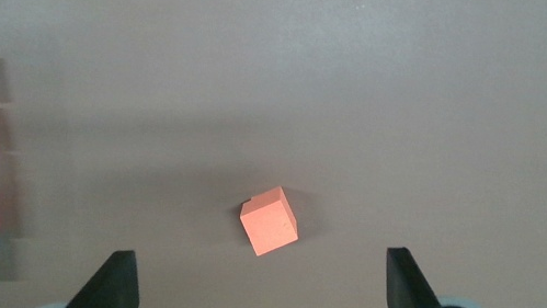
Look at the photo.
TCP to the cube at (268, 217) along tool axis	382mm
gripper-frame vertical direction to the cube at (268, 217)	down
